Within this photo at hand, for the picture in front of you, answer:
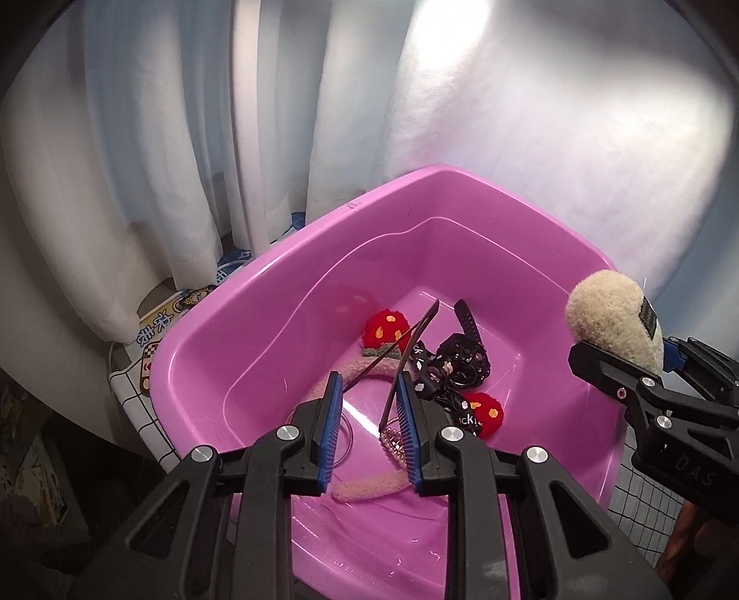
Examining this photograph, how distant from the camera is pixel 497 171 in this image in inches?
11.00

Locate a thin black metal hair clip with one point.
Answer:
[405,355]

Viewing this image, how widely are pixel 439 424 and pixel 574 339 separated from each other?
0.280 ft

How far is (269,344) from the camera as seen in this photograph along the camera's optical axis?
192mm

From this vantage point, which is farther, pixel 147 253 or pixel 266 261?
pixel 147 253

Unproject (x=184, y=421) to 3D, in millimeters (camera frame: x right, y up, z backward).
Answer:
(-81, -49, -97)

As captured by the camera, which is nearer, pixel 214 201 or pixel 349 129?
pixel 349 129

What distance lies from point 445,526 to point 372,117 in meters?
0.482

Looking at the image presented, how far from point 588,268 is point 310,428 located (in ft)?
1.033

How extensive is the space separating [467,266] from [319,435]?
12.49 inches

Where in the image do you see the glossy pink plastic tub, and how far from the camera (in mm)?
[259,318], 170 mm

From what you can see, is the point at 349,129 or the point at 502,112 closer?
the point at 502,112

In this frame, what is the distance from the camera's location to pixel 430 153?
254mm

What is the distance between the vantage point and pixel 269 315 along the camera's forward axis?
178 mm

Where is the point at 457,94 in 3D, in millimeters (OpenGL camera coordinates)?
(82, 199, -197)

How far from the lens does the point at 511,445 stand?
0.236 meters

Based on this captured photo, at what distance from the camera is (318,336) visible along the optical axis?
0.251m

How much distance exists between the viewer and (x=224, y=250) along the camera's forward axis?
1.369 feet

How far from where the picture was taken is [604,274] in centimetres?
10.8
